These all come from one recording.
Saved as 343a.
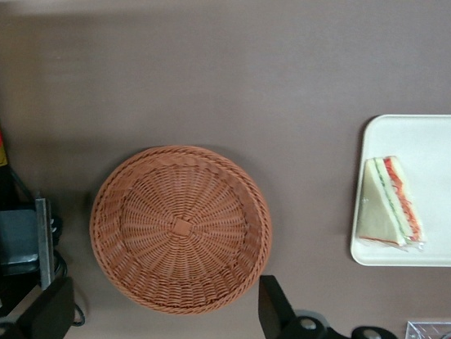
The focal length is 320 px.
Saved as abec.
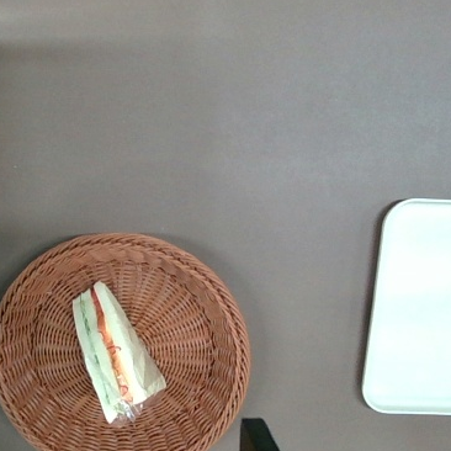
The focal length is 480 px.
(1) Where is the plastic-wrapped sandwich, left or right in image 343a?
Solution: Right.
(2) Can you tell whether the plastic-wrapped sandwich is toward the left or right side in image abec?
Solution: Left.
